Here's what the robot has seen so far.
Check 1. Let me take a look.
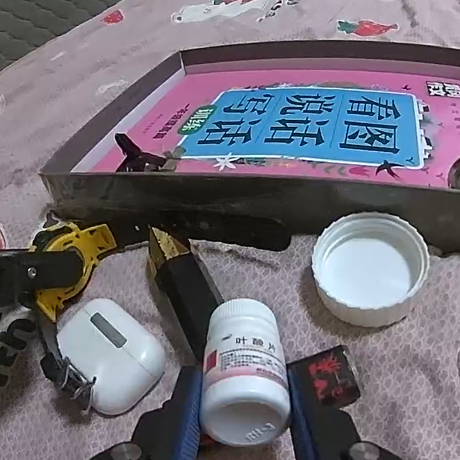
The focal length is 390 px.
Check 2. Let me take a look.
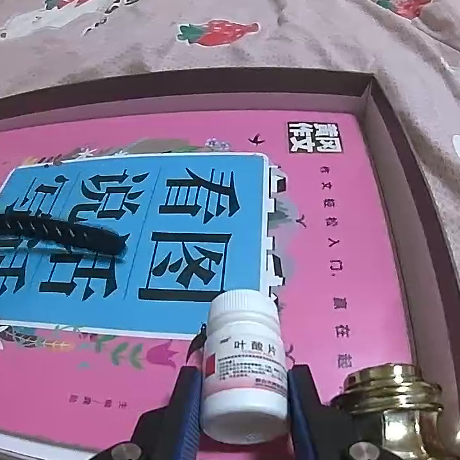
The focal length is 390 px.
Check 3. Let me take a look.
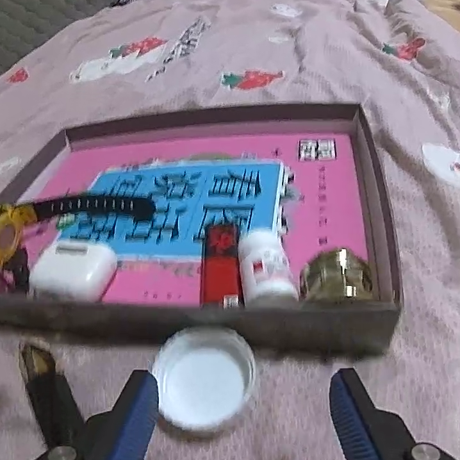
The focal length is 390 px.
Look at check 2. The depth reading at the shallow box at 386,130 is 20 cm.
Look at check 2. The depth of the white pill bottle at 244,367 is 11 cm.
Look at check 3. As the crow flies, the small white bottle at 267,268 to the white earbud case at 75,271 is 12 cm.
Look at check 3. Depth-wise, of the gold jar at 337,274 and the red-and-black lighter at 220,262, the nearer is the gold jar.
